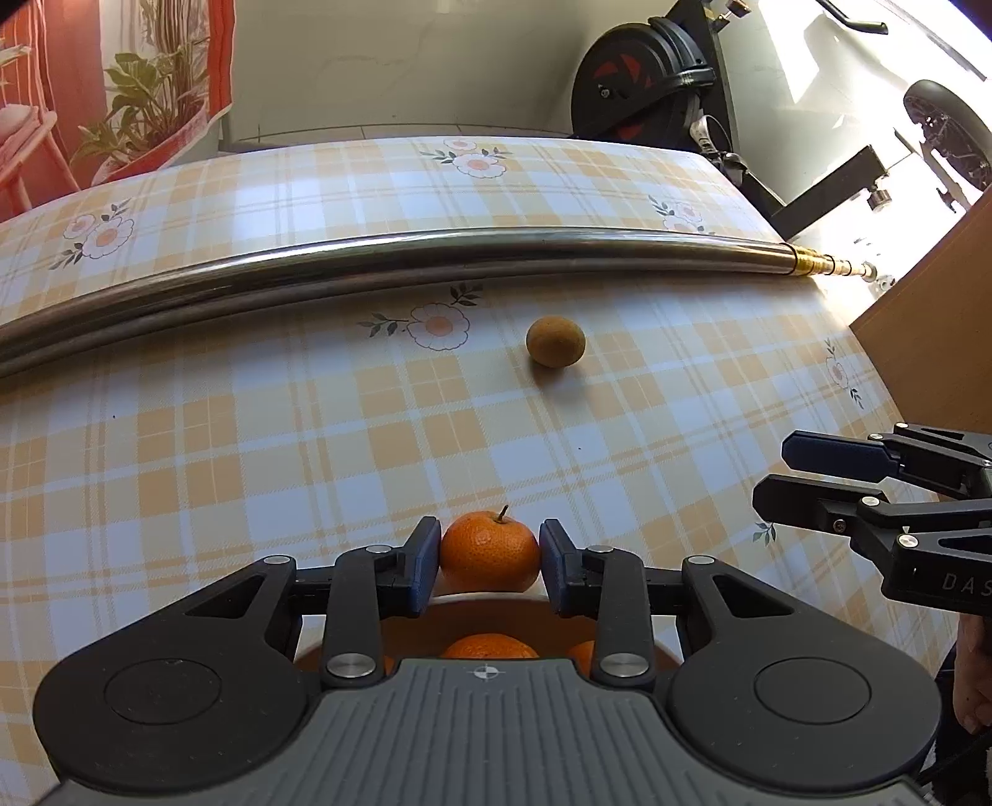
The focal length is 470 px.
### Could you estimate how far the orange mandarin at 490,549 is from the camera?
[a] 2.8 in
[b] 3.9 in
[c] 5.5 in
[c] 5.5 in

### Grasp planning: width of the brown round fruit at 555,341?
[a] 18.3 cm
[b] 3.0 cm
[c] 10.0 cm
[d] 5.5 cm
[b] 3.0 cm

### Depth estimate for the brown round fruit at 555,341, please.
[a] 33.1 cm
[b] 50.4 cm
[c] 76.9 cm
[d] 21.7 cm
[d] 21.7 cm

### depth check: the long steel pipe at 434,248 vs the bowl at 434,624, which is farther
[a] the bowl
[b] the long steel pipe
[b] the long steel pipe

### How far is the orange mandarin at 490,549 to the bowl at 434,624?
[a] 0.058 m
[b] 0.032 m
[b] 0.032 m

